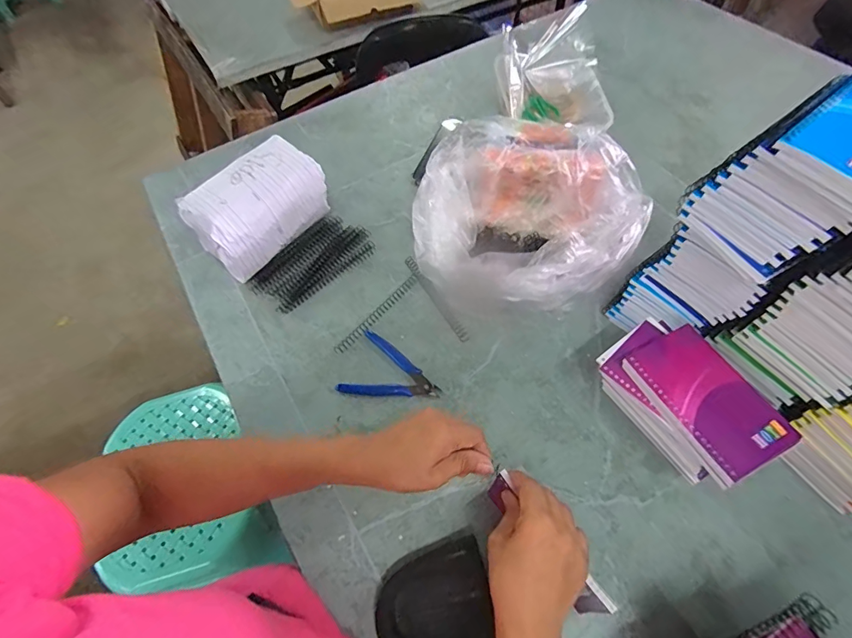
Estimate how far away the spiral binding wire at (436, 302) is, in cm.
56.6
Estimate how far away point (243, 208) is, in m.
0.546
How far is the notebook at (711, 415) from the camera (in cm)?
38.8
